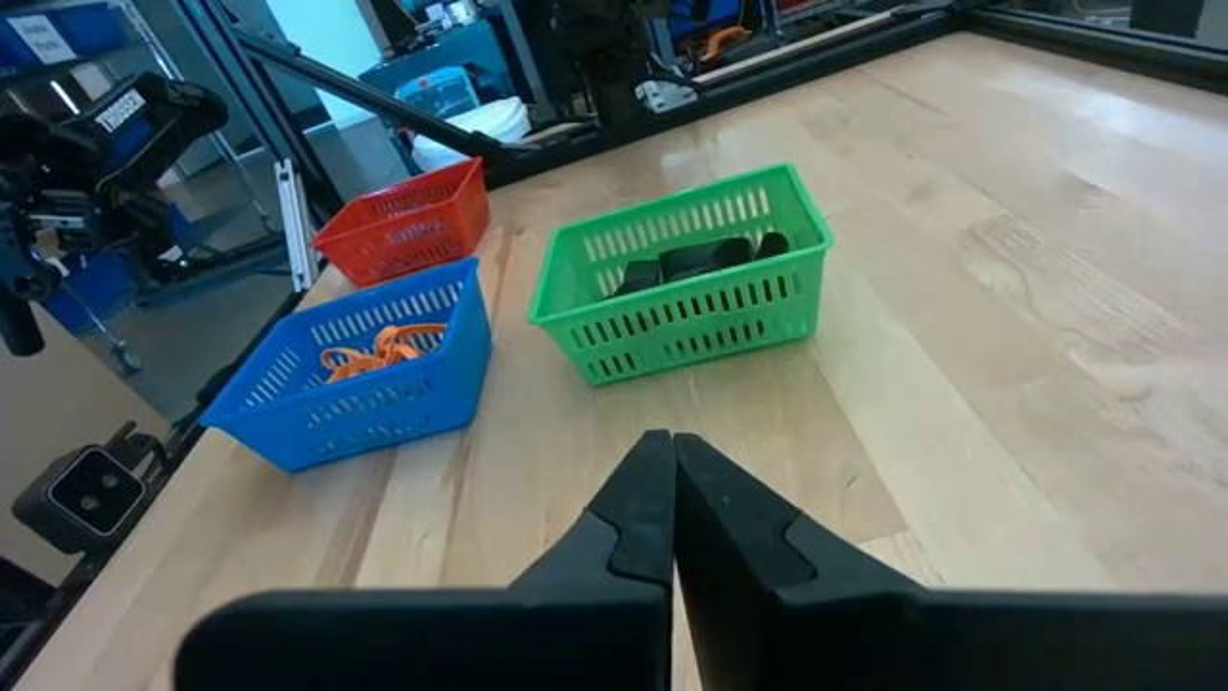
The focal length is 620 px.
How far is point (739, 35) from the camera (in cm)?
212.8
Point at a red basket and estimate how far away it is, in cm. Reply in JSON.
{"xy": [411, 227], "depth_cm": 54.3}
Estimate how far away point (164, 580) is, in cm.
33.1
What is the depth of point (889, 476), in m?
0.241
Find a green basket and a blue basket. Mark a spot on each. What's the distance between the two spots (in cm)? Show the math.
Green basket: pixel (743, 308), depth ≈ 30.9 cm
Blue basket: pixel (304, 421), depth ≈ 33.9 cm
Difference in the image plane ≈ 24.2 cm
Depth difference = 33.9 - 30.9 = 3.0 cm
Straight-line distance = sqrt(difference in the image plane^2 + depth difference^2) = sqrt(24.2^2 + 3.0^2) = 24.4 cm
